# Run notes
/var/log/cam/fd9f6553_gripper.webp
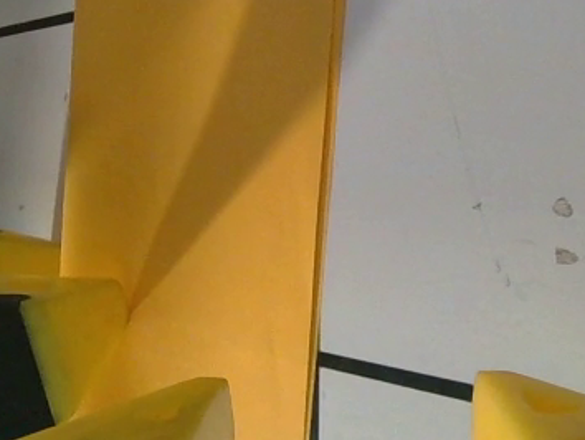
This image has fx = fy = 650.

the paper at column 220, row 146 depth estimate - 7 in
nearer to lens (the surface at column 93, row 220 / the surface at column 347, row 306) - the surface at column 347, row 306
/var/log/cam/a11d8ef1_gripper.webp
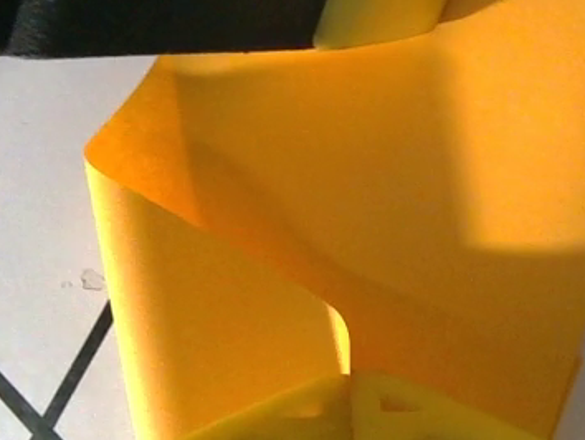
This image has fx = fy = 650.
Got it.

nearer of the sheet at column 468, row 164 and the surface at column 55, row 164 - the sheet at column 468, row 164
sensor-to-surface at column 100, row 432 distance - 5 in
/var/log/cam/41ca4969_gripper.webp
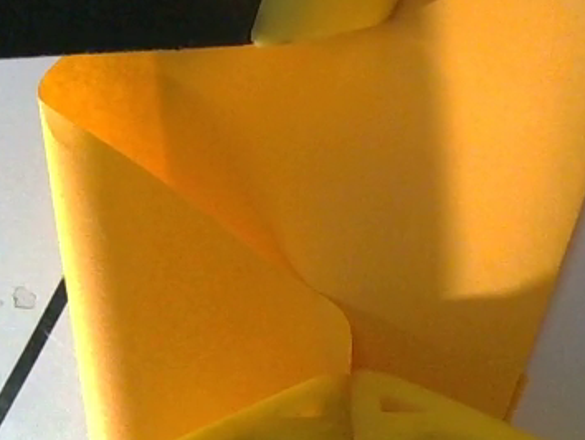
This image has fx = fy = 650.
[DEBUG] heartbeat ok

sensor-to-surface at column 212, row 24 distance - 3 in
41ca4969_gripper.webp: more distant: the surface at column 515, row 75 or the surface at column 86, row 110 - the surface at column 86, row 110
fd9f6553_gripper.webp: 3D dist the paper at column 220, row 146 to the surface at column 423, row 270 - 3 in
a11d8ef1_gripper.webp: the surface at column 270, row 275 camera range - 4 in
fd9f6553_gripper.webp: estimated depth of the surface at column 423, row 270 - 6 in
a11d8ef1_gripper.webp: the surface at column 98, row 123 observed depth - 6 in
